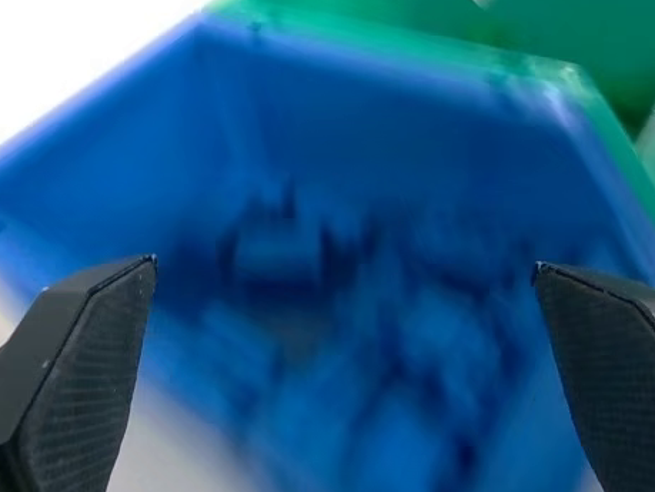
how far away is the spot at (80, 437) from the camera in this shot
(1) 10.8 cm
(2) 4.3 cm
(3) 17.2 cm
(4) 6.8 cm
(4) 6.8 cm
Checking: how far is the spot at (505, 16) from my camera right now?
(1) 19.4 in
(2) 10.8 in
(2) 10.8 in
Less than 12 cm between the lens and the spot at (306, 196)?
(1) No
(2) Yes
(1) No
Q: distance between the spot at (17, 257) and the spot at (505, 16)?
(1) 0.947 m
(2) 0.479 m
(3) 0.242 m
(3) 0.242 m
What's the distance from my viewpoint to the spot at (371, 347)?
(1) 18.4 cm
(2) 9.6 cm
(1) 18.4 cm
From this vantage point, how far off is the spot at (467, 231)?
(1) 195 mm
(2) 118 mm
(1) 195 mm
